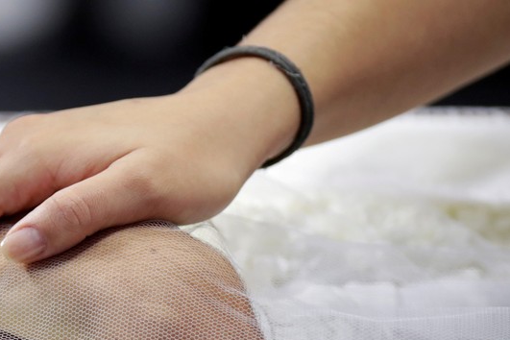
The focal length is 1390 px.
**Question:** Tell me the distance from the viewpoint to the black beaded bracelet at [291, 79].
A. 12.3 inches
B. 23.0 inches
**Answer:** B

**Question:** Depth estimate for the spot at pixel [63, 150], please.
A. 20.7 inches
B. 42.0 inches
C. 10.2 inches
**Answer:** A

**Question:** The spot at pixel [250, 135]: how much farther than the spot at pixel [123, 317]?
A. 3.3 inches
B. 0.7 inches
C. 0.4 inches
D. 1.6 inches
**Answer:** A

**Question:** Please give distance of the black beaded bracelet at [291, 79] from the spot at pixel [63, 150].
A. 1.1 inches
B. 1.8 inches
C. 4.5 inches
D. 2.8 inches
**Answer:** C

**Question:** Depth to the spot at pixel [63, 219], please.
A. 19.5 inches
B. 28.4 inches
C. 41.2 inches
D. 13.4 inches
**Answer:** A

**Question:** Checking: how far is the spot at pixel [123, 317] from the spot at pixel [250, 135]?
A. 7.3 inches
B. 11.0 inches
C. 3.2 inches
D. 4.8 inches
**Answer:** D

